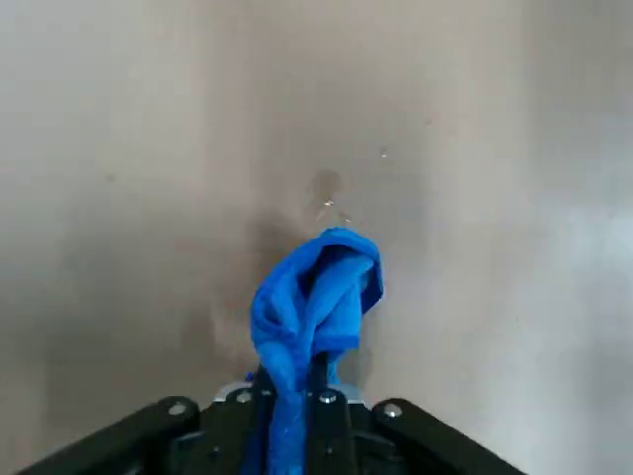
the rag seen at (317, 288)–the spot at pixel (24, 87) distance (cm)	16
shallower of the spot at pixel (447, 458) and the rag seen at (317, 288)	spot at pixel (447, 458)
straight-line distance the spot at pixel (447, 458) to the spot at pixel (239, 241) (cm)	15
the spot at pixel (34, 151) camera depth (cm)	17
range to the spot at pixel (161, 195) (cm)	19
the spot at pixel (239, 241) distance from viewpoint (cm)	21
